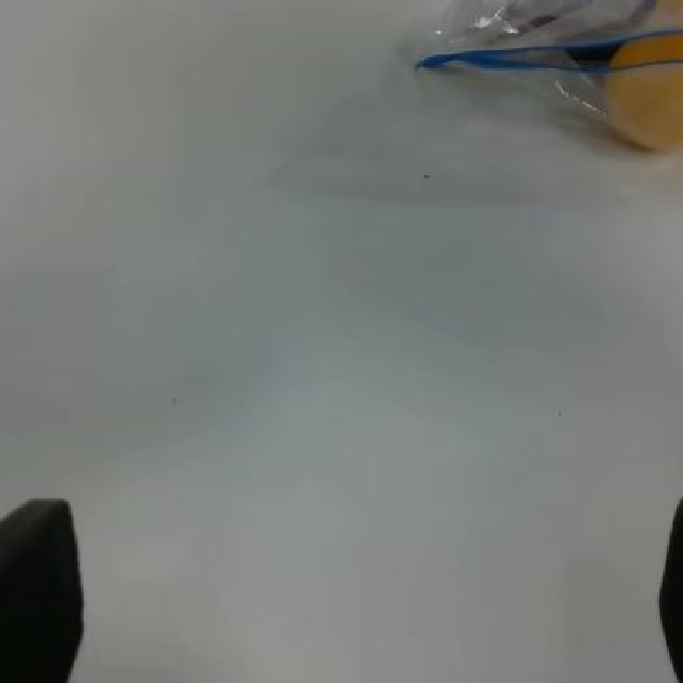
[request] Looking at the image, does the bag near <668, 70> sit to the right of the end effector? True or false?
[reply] true
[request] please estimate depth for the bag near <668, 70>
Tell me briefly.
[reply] Roughly 17.3 inches from the viewpoint.
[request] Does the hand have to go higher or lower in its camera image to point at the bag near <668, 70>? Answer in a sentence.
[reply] I'd say up.
